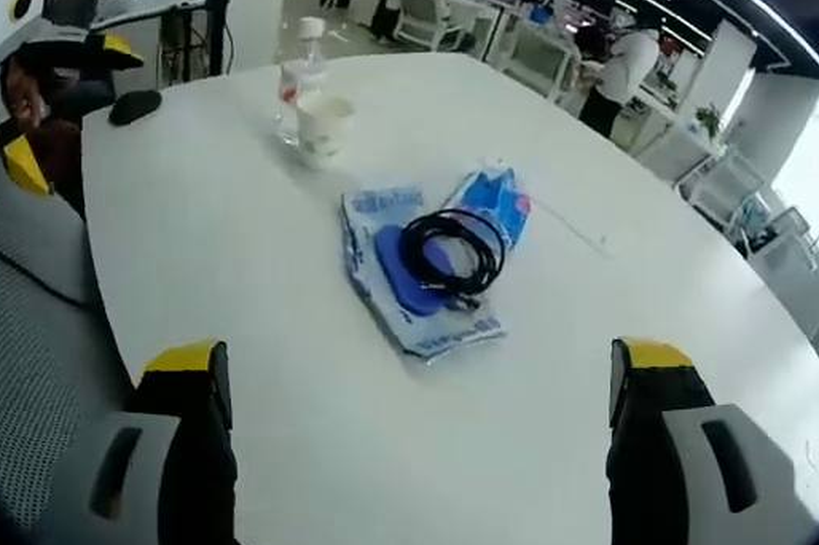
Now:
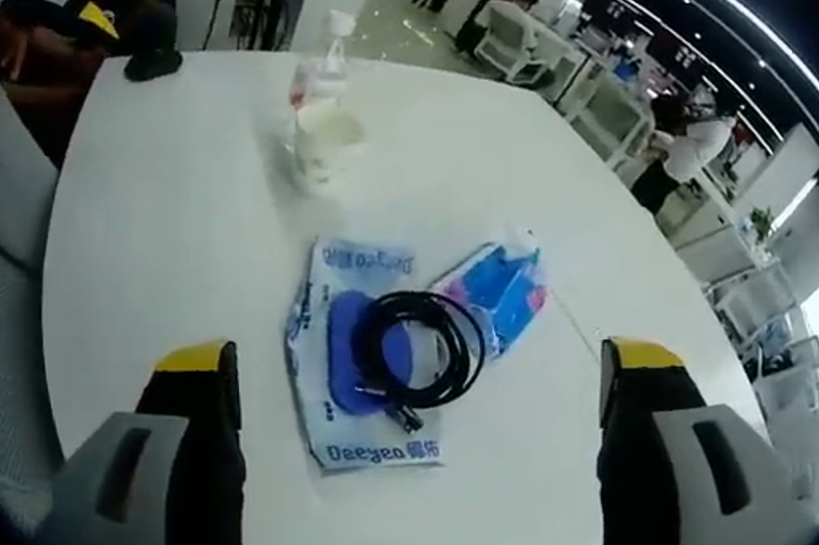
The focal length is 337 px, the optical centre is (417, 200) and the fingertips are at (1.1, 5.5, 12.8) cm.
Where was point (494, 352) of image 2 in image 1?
[509, 243]
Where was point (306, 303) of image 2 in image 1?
[355, 243]
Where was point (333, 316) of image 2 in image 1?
[379, 247]
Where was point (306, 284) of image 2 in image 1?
[349, 230]
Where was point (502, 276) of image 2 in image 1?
[491, 193]
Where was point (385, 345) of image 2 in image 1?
[427, 256]
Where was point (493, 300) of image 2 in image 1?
[493, 205]
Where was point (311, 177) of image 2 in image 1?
[320, 153]
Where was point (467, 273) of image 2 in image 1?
[464, 196]
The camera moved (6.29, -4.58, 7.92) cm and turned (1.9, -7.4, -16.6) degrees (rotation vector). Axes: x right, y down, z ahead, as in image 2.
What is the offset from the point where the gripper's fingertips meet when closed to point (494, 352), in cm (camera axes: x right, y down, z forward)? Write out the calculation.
Match in image 1: (509, 243)
Lens distortion: too large to triangulate
Estimated depth ≈ 29.9 cm
Right of the camera ≈ 7.6 cm
Down from the camera ≈ 14.9 cm
From the fingertips = (right, down, depth) - fingertips = (7.6, 14.9, 29.9) - (1.1, 5.5, 12.8) = (6.5, 9.4, 17.1) cm
If I closed now, would that point be between the fingertips? no
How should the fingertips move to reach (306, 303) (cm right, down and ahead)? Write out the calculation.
Match in image 1: (355, 243)
Lens distortion: too large to triangulate
Estimated depth ≈ 26.7 cm
Right of the camera ≈ -9.4 cm
Down from the camera ≈ 8.8 cm
From the fingertips = (right, down, depth) - fingertips = (-9.4, 8.8, 26.7) - (1.1, 5.5, 12.8) = (-10.5, 3.3, 13.9) cm
If I closed now, would that point be between the fingertips? no
